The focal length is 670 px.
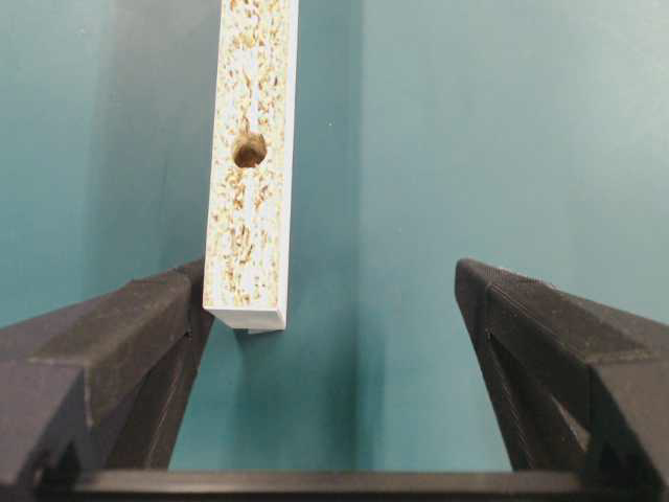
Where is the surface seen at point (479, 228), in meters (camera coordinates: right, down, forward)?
(0.044, -0.005, 0.191)

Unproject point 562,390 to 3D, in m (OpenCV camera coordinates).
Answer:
(0.034, 0.020, 0.094)

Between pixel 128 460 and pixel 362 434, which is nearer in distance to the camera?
pixel 128 460

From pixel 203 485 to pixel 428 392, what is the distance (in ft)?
0.386

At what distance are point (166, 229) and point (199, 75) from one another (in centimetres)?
4.7

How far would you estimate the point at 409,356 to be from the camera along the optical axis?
18.3 centimetres

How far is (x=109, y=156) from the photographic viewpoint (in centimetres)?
18.9

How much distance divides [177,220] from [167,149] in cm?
2.1

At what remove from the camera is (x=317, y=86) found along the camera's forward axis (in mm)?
197

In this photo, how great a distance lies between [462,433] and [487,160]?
78mm

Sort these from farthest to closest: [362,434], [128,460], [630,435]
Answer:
[362,434] → [128,460] → [630,435]

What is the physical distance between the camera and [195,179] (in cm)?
18.9

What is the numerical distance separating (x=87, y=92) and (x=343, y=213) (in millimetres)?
82

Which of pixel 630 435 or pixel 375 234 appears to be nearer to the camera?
pixel 630 435

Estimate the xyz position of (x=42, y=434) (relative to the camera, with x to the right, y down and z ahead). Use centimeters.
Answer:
(-3.0, 2.0, 7.1)

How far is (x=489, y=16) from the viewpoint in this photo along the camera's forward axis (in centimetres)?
20.4

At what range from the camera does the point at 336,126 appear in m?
0.195

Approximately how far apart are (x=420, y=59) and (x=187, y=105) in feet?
0.232

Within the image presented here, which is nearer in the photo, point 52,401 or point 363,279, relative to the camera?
point 52,401

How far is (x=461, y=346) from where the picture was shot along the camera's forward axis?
185 millimetres

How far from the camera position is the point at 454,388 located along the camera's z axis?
7.18 inches

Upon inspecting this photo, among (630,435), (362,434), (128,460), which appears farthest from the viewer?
(362,434)

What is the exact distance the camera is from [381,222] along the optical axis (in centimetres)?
19.0
